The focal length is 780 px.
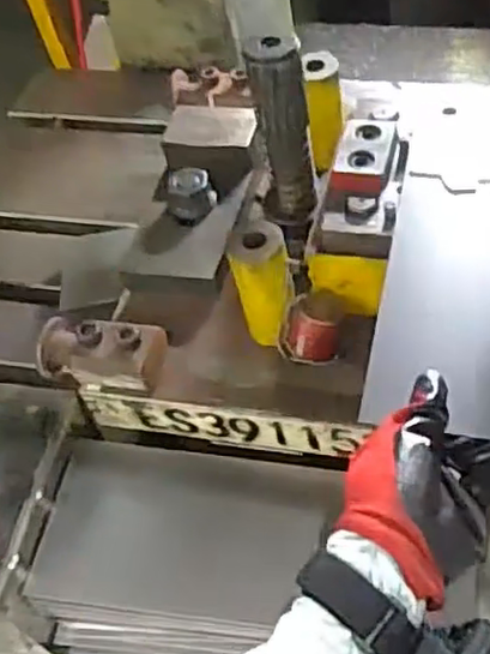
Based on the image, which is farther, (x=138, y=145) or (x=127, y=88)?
(x=127, y=88)

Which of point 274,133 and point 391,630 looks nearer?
point 391,630

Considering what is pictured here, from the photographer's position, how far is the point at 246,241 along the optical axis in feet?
1.761

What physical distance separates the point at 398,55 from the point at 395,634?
1175mm

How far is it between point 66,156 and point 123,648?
1.957ft

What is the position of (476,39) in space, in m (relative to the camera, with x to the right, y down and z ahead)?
(0.413, -0.512, 1.371)

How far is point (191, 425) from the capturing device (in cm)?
60.6

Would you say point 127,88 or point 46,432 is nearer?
point 46,432

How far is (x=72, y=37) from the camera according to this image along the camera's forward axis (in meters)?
1.282

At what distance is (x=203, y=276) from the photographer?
2.069ft

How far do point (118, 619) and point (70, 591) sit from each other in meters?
0.045

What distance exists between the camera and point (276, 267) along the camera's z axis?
1.774ft

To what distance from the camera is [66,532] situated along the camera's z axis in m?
0.572

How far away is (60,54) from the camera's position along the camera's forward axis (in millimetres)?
1285

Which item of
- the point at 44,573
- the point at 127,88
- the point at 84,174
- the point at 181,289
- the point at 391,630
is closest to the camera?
the point at 391,630

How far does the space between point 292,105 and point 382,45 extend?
36.24 inches

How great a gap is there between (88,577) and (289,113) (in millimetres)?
363

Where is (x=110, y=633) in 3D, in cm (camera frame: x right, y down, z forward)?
(-10.0, 23.1, 59.9)

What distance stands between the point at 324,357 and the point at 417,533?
0.206m

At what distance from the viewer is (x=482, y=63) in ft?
4.281

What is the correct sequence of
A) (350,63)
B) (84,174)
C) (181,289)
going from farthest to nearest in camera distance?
(350,63), (84,174), (181,289)

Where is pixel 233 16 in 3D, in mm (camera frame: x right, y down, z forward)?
(-13, -394, 1013)

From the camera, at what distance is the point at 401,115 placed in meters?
0.604
